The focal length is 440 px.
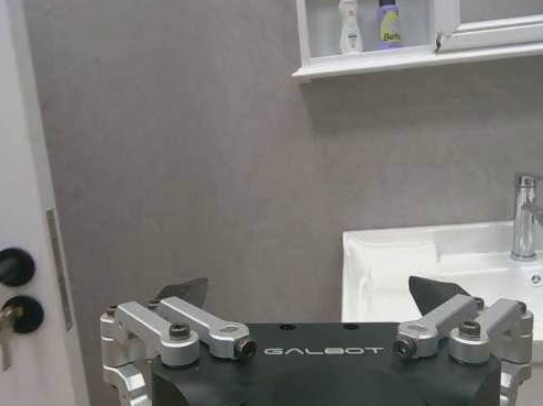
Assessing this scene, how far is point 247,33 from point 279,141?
262 mm

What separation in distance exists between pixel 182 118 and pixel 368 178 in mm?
474

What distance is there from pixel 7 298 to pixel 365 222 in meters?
0.735

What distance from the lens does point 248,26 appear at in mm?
991

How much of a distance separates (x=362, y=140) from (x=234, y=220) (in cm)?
37.1

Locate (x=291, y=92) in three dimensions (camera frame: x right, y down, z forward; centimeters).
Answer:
(4.7, -25.9, 100.2)

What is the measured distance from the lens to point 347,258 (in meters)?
0.929

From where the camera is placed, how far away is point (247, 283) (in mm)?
1109

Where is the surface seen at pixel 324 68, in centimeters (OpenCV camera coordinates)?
(10.8, -27.5, 86.9)

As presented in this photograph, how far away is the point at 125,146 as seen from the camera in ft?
3.592

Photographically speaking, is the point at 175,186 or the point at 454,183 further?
the point at 175,186

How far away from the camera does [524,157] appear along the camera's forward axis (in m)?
0.941

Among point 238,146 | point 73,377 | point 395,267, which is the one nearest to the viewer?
point 73,377

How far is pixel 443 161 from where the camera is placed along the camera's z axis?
3.191ft

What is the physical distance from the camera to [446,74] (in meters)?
0.932

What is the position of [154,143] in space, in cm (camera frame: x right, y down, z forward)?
(-29.0, -14.9, 108.0)

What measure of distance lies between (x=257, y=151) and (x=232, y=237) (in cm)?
22.5

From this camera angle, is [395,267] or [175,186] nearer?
[395,267]

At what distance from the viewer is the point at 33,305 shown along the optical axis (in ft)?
1.842

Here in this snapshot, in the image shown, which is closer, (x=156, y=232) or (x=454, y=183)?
(x=454, y=183)

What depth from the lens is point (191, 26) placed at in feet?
3.323

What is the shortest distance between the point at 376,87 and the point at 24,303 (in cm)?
79.0

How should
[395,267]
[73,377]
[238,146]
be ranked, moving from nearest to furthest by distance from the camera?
1. [73,377]
2. [395,267]
3. [238,146]
